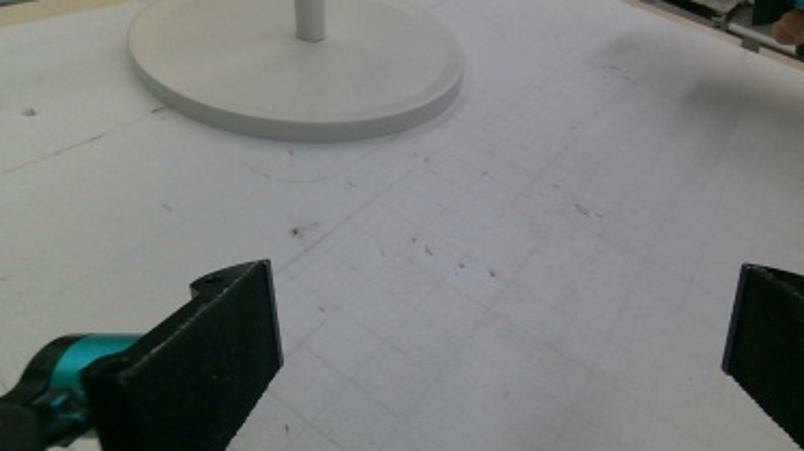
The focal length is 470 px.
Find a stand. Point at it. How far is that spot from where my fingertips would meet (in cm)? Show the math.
Where the fingertips would meet: at (495, 286), depth ~ 11.4 cm
Stand: at (295, 65), depth ~ 28.8 cm
Ahead = object depth - fingertip depth = 28.8 - 11.4 = 17.4 cm
Right of the fingertips ~ -10.9 cm
Down from the fingertips ~ -12.5 cm
Distance = sqrt(ahead**2 + right**2 + down**2) = sqrt(17.4**2 + (-10.9)**2 + (-12.5)**2) = 24.0 cm
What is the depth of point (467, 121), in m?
0.299
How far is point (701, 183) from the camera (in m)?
0.299
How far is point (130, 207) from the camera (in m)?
0.202
